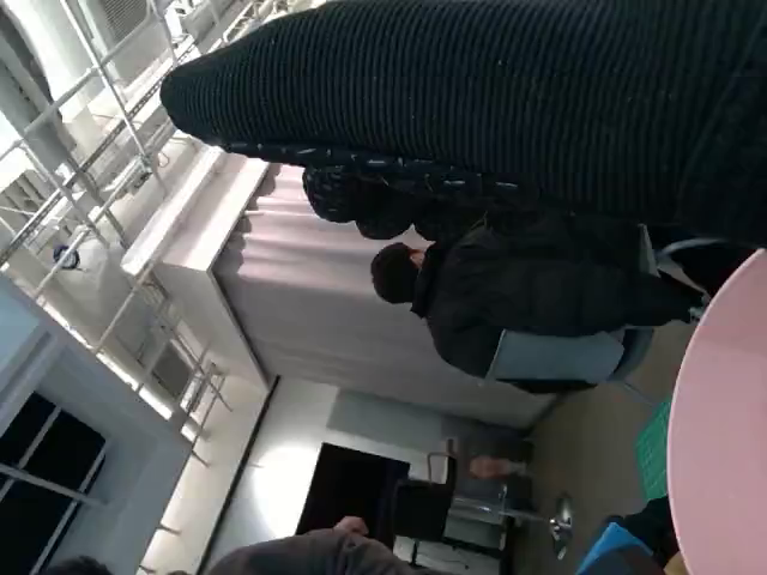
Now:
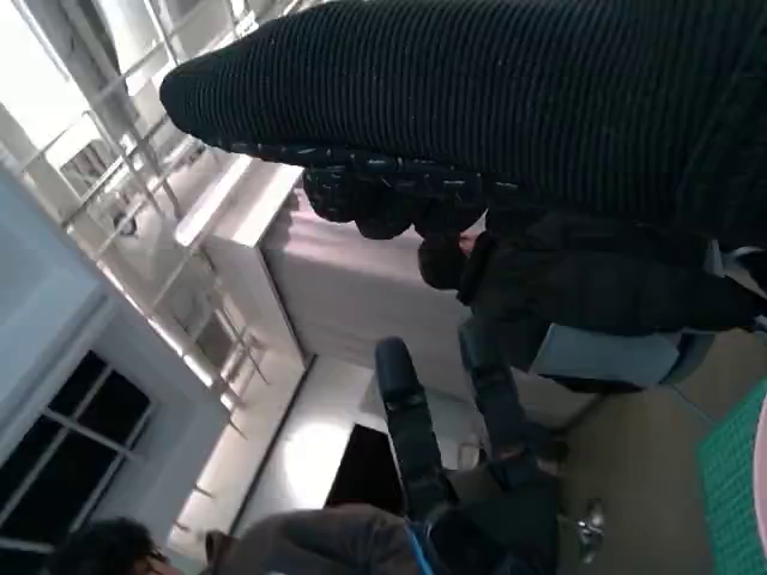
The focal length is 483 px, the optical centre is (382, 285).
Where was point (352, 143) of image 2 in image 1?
on the gripper
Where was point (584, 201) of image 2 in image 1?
on the gripper
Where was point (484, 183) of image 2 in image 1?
on the gripper
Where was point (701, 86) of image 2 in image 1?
on the gripper
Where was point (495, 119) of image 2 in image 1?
on the gripper
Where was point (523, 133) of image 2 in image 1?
on the gripper
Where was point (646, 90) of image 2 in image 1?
on the gripper
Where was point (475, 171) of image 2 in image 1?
on the gripper
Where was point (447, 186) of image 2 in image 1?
on the gripper
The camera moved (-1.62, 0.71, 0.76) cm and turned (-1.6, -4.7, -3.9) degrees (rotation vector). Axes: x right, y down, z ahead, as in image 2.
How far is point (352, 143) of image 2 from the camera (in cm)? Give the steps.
Same point in image 1: it moves with the camera, so can't triangulate
Depth ≈ 6.9 cm
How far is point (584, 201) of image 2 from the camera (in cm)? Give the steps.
Same point in image 1: it moves with the camera, so can't triangulate
Depth ≈ 6.1 cm
